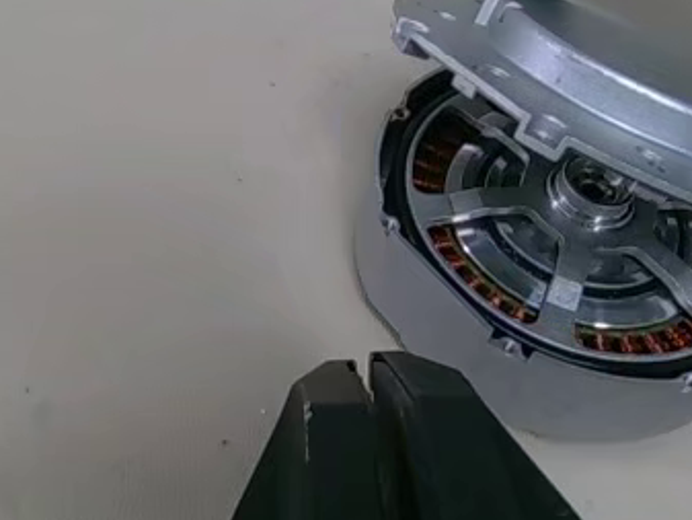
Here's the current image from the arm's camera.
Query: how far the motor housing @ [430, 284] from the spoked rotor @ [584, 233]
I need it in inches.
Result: 1.3
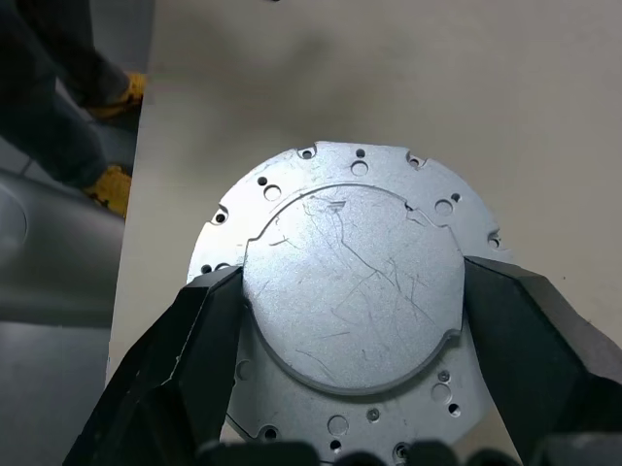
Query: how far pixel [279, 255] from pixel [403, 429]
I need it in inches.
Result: 1.9
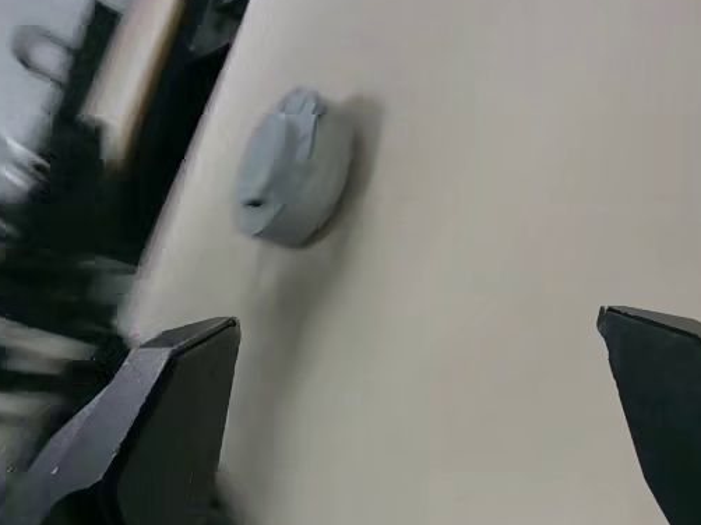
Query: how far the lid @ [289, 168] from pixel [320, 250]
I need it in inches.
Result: 1.9
